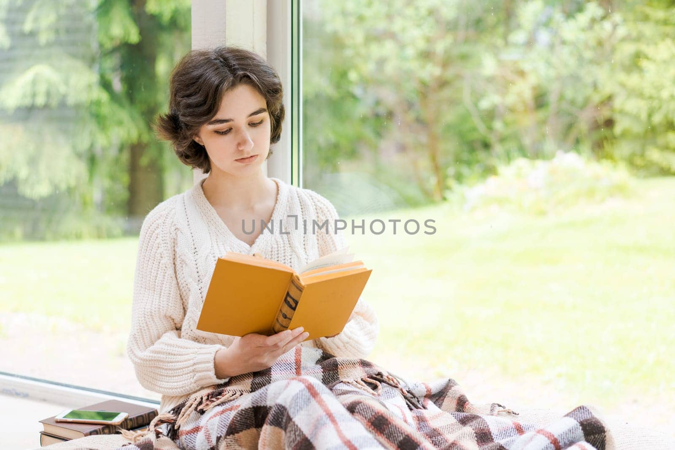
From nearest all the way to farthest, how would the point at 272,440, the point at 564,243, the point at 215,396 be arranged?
the point at 272,440, the point at 215,396, the point at 564,243

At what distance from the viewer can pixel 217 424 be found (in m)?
1.31

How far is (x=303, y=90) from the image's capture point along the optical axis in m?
2.07

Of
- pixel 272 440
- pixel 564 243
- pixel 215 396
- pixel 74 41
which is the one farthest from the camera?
pixel 74 41

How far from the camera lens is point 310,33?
80.1 inches

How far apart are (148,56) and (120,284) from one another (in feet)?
2.97

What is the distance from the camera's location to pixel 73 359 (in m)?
2.60

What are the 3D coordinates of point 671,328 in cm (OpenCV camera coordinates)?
(101, 32, 192)

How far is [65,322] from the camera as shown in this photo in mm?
2627

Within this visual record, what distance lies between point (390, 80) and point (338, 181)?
366mm

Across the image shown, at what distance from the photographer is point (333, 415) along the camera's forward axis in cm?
111

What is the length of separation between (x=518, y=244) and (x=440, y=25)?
2.47 ft

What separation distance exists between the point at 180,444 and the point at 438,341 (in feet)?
3.60

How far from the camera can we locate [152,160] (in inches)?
92.7

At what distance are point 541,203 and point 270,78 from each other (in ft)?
3.24

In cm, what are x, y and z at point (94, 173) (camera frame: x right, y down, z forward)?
(-95, -20, 246)

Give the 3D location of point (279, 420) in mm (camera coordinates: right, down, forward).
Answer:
(-105, 355, 1149)

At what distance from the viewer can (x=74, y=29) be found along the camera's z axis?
2398mm

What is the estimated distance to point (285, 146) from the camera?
81.7 inches

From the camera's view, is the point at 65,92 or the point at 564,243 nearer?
the point at 564,243

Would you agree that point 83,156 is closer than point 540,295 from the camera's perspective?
No

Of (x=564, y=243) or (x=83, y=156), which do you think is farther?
(x=83, y=156)

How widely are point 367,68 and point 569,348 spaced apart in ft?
3.67
